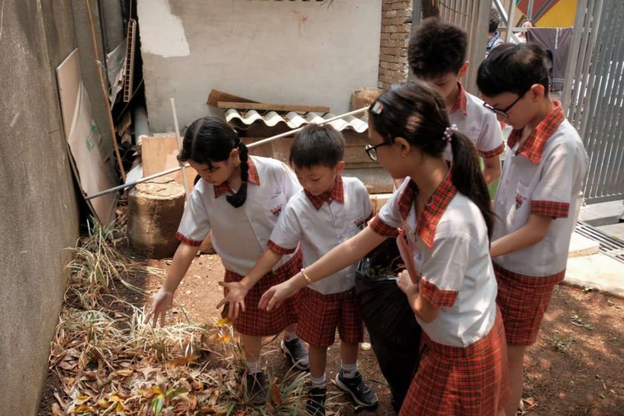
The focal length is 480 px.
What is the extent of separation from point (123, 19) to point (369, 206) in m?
6.39

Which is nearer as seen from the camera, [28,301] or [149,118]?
[28,301]

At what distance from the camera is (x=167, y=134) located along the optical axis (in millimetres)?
5895

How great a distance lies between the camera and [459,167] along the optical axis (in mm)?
1547

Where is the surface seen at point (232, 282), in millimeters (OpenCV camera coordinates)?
(-414, 389, 2517)

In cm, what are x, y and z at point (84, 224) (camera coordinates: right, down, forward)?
(-228, 16, 482)

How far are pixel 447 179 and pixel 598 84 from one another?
449cm

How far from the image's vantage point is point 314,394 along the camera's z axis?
8.63 ft

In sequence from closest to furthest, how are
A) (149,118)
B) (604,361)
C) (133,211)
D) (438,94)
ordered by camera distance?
(438,94) < (604,361) < (133,211) < (149,118)

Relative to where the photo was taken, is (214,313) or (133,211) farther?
(133,211)

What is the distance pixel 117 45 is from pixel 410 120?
698 cm

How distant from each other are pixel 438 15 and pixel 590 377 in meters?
2.51

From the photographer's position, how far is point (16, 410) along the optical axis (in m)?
2.26

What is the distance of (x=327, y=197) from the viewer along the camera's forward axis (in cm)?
233

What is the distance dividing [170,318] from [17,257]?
1.36 metres

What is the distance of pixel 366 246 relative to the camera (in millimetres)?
1996

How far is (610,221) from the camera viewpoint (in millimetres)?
5813

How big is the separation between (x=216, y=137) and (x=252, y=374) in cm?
143

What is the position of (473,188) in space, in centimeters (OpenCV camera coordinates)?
(53, -6, 157)

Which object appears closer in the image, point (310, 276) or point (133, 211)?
point (310, 276)

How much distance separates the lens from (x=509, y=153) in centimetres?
225

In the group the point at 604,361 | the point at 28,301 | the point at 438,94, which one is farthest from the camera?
the point at 604,361

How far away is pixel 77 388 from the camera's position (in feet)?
9.07
